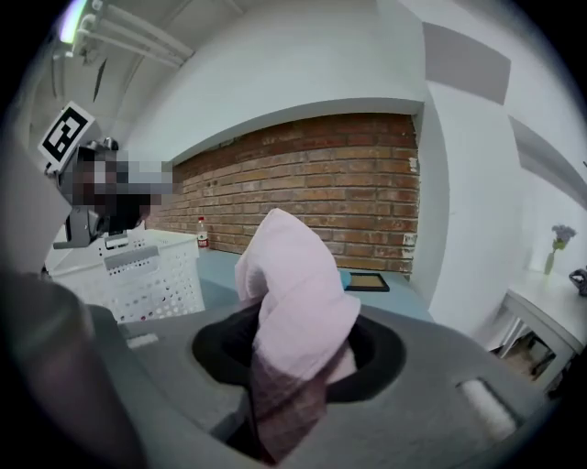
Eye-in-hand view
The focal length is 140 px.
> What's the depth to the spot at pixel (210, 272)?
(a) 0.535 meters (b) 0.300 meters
a
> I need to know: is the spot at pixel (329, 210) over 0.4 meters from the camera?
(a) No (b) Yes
b
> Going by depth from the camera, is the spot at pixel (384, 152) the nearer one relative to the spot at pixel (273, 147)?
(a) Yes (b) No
a
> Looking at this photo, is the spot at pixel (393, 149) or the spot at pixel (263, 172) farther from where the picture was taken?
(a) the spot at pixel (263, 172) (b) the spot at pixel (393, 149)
a
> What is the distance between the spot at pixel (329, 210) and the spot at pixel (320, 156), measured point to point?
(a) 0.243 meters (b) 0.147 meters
a
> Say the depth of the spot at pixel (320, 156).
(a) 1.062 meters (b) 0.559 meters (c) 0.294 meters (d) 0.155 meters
b
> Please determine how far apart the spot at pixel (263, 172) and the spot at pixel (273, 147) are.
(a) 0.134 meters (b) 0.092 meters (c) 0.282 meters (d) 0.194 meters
a
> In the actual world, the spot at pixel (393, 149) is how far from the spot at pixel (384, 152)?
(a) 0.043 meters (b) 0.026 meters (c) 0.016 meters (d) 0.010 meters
a
